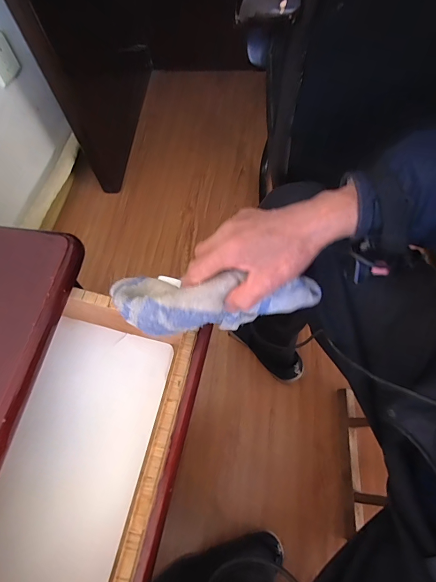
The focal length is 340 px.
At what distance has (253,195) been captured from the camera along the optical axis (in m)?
1.144

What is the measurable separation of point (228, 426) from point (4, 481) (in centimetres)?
50.9

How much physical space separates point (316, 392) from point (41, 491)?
62.4 centimetres

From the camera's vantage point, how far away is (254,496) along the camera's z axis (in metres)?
0.727

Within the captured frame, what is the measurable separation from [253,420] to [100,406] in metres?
0.462

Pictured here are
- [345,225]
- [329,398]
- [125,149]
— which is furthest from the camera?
[125,149]

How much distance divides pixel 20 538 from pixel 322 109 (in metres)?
0.605

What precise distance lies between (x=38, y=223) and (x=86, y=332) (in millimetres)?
718

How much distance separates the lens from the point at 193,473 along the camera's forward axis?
0.741 metres

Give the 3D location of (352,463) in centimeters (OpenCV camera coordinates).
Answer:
(29.9, 38.5, 74.3)

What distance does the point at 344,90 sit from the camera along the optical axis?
1.329ft

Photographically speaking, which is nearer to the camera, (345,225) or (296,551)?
(345,225)

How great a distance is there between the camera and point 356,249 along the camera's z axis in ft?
1.127

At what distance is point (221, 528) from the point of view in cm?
70.6

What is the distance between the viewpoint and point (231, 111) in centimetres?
129.4

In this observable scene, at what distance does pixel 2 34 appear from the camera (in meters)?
0.848

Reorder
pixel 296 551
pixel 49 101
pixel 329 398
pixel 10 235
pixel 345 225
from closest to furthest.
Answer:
pixel 345 225 → pixel 10 235 → pixel 296 551 → pixel 329 398 → pixel 49 101

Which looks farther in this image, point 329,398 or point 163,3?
point 163,3

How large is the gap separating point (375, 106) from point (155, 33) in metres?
1.154

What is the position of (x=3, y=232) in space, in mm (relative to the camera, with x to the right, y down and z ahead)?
(-250, -66, 399)

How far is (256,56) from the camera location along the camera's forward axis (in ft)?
2.408

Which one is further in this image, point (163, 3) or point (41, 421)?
point (163, 3)

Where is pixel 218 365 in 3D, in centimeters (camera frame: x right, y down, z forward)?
(0.2, 19.1, 85.5)
